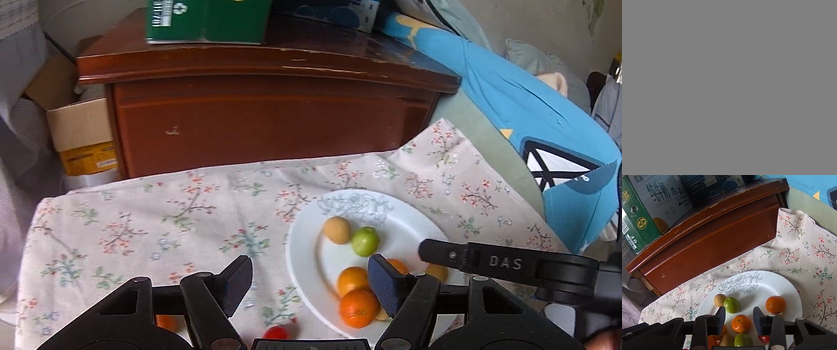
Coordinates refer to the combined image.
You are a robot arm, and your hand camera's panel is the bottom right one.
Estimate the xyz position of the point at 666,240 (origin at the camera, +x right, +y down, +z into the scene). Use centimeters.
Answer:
(-15.1, -5.5, 29.4)

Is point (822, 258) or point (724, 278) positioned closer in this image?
point (822, 258)

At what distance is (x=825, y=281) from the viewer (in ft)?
0.654

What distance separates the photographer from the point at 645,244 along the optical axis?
295mm

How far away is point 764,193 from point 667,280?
1.167 ft

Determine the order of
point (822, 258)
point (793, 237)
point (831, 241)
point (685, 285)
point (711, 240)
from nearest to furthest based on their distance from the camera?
point (831, 241) → point (822, 258) → point (793, 237) → point (711, 240) → point (685, 285)

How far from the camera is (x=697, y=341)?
60 millimetres

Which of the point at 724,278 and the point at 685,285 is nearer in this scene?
the point at 724,278

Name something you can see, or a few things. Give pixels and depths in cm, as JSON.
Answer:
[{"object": "lone tangerine", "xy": [775, 304], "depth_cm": 18.6}]

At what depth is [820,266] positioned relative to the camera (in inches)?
8.67

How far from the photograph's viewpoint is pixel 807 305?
7.47 inches

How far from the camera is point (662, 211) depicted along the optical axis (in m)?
0.312

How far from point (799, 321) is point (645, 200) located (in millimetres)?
363

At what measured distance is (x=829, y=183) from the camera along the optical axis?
0.125 m

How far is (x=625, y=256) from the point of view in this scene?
0.525 m

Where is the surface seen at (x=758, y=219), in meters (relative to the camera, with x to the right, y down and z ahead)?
(0.069, -0.106, 0.312)

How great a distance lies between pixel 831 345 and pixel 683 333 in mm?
91

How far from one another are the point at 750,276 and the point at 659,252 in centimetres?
24.1
